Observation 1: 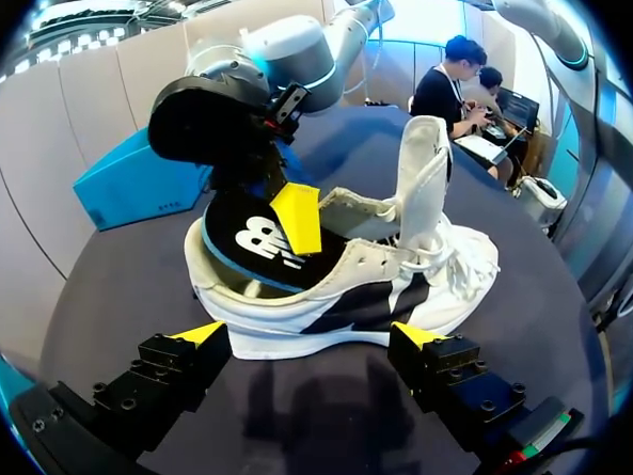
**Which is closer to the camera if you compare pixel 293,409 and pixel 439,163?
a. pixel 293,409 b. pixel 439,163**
b

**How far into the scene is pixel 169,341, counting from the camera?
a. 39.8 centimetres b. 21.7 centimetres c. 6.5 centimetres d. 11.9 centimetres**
c

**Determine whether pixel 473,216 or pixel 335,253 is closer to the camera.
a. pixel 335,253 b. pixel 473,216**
a

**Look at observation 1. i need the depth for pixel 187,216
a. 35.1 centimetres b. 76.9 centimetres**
a

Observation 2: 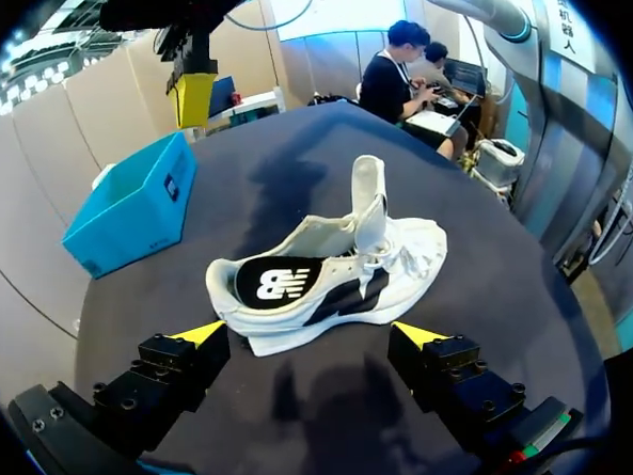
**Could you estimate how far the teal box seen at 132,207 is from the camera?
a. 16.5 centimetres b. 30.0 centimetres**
b

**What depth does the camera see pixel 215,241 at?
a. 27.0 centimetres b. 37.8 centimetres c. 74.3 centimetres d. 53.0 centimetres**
b

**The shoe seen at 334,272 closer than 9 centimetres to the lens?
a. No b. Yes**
a

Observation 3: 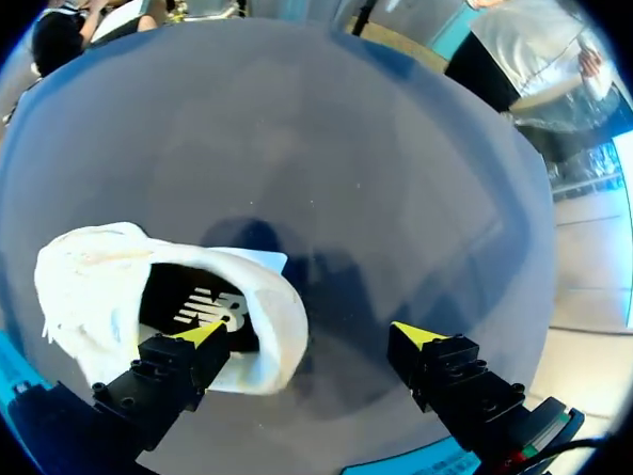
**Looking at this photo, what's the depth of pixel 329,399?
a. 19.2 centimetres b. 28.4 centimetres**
a

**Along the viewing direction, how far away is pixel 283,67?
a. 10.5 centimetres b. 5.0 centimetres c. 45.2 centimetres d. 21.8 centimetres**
d

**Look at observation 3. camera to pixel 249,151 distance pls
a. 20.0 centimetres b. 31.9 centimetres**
a

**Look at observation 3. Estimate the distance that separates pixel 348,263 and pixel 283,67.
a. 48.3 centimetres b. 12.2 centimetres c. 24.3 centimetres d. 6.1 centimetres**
c

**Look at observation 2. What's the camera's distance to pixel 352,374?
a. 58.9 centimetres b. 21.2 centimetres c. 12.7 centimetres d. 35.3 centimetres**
b

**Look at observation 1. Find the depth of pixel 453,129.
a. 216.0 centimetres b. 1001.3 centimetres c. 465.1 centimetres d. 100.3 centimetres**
d

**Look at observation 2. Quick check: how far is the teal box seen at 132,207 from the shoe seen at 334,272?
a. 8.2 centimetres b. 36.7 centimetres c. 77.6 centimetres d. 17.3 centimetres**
b

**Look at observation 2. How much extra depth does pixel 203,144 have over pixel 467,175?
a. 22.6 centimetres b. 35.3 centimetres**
b

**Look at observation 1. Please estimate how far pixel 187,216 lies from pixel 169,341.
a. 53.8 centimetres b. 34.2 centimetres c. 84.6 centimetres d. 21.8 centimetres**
b

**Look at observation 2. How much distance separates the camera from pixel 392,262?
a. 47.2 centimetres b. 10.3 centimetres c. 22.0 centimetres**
c

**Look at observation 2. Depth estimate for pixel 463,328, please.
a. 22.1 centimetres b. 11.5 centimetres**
a

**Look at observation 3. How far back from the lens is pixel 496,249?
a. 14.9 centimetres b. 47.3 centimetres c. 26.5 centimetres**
c

